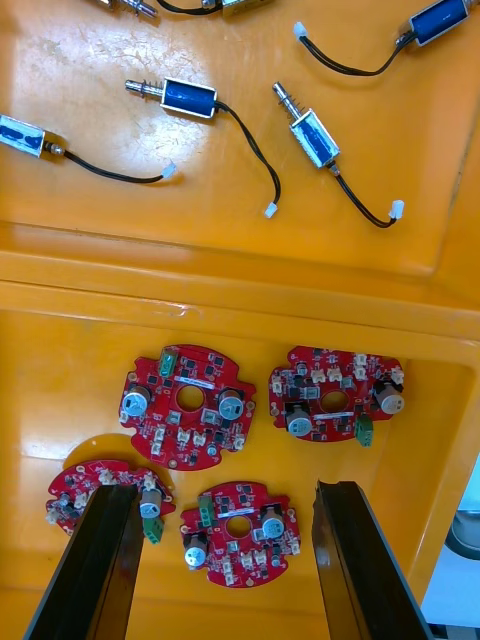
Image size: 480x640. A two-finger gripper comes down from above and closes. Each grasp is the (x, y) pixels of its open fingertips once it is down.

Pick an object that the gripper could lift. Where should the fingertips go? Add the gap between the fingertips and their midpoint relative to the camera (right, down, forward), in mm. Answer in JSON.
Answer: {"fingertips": [[190, 508], [305, 512]], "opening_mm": 89, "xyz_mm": [14, 155, 302]}

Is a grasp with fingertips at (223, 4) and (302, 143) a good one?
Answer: No

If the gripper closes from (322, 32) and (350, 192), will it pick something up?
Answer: No

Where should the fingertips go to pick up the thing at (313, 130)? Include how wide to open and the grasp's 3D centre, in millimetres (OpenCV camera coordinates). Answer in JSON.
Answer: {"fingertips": [[275, 146], [326, 104]], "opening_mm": 37, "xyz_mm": [41, -108, 229]}

